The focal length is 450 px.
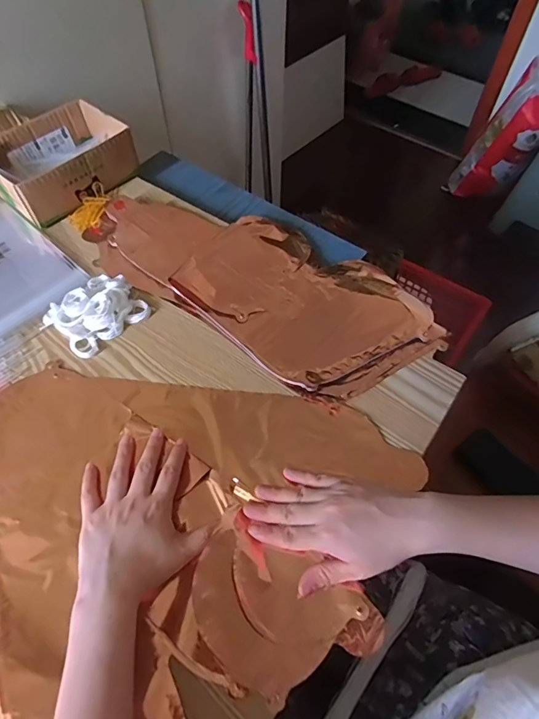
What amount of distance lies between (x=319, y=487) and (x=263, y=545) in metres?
0.072

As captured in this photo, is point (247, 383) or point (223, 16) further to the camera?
point (223, 16)

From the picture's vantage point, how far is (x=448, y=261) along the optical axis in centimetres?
214.4

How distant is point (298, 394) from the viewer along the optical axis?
48.7cm

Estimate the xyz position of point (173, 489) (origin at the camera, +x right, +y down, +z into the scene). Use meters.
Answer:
(-0.090, 0.121, 0.416)

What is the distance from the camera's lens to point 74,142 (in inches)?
27.99

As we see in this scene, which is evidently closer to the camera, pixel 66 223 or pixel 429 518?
pixel 429 518

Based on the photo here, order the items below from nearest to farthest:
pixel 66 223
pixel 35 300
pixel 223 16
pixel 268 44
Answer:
pixel 35 300 → pixel 66 223 → pixel 223 16 → pixel 268 44

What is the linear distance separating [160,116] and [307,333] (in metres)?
0.756

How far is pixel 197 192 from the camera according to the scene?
699mm

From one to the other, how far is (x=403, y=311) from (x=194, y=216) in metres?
0.317

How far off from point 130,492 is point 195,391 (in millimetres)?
126

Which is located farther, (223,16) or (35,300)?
(223,16)

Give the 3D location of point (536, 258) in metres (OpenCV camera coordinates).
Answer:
(1.126, -0.424, 1.881)

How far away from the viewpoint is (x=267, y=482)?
17.13 inches

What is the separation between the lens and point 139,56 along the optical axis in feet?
2.941

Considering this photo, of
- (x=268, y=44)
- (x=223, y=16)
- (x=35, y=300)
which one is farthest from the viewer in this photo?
(x=268, y=44)

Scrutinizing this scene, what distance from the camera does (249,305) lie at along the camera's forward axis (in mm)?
549

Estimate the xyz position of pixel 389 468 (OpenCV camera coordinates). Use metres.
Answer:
(0.119, 0.108, 0.442)

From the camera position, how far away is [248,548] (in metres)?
0.396

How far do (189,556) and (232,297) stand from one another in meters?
0.300

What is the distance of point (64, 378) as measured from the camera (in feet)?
1.623

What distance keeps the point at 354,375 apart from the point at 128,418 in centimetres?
25.0
